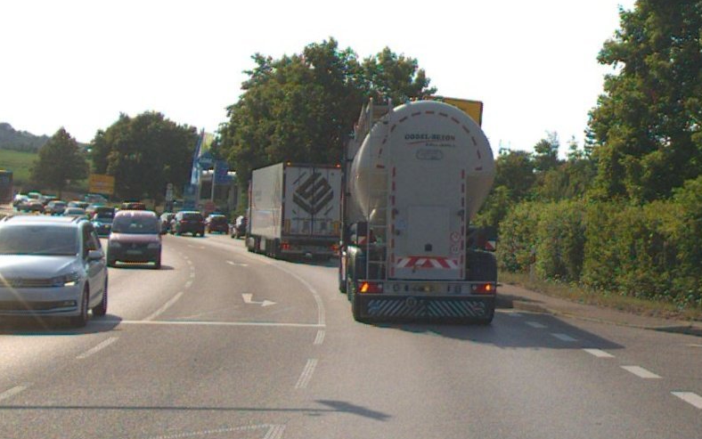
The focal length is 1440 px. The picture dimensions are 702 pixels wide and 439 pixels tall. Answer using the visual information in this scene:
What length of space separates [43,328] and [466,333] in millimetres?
6505

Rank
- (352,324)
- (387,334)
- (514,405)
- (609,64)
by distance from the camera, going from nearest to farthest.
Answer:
(514,405), (387,334), (352,324), (609,64)

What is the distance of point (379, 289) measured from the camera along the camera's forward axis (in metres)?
24.9

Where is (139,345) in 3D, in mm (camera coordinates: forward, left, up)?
(19702, 2794, -1604)

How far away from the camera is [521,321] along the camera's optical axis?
2629 centimetres

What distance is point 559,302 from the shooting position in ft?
101

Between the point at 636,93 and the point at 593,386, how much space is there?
2431 centimetres

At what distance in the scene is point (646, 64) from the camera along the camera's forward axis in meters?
39.8

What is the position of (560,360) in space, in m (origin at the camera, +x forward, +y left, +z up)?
(18.33, -2.69, -1.73)

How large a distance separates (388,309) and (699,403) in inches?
454

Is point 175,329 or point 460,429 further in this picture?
point 175,329

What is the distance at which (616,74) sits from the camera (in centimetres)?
4048

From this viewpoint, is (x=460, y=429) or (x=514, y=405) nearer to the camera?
(x=460, y=429)

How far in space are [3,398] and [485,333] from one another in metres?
10.8

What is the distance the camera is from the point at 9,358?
712 inches

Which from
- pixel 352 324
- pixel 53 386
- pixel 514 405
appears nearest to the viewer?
pixel 514 405

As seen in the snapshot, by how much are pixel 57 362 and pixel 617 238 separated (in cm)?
1863

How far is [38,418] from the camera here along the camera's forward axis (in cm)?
1217

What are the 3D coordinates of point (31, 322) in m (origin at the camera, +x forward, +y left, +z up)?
(23.79, 5.03, -1.58)

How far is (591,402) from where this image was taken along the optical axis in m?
13.7

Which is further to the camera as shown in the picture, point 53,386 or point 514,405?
point 53,386

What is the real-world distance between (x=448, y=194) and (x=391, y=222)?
110 centimetres

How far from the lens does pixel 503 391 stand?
1464 cm
